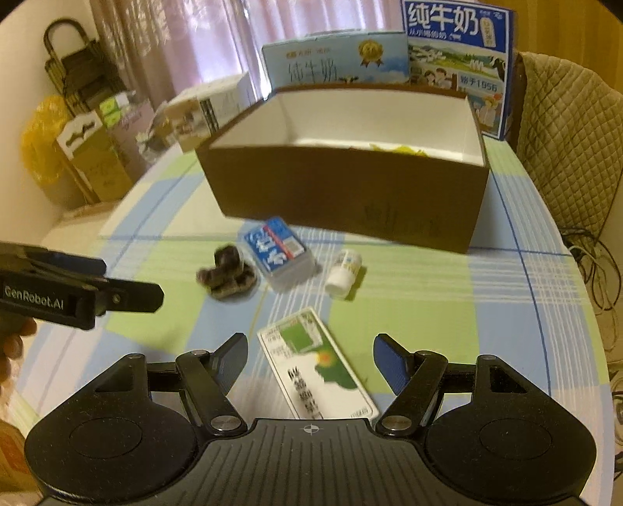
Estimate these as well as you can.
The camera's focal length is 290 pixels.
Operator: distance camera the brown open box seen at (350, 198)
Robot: roughly 30.8 cm
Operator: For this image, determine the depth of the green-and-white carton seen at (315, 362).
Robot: roughly 22.3 cm
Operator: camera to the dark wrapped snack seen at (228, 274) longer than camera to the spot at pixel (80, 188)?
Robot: nope
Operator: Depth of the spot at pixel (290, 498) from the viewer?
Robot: roughly 3.7 cm
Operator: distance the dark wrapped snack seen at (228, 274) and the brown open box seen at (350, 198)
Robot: roughly 15.4 cm
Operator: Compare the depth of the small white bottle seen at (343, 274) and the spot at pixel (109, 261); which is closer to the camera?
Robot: the small white bottle seen at (343, 274)
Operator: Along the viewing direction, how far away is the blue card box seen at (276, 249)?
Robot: roughly 31.4 cm
